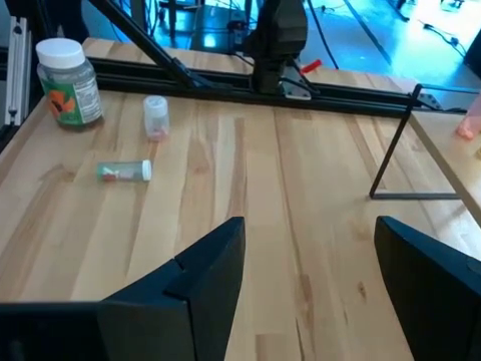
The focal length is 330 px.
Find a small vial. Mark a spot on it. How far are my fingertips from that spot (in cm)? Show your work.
Where the fingertips would meet: at (319, 232), depth ~ 10.9 cm
Small vial: at (114, 170), depth ~ 41.4 cm
Forward = object depth - fingertip depth = 41.4 - 10.9 = 30.5 cm
Right of the fingertips ~ -23.2 cm
Down from the fingertips ~ -2.6 cm
Total distance = sqrt(forward**2 + right**2 + down**2) = sqrt(30.5**2 + (-23.2)**2 + (-2.6)**2) = 38.4 cm
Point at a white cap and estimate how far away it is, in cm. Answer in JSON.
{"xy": [61, 54], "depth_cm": 39.8}
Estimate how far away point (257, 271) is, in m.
0.370
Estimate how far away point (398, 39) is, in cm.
335.7
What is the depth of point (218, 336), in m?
0.075
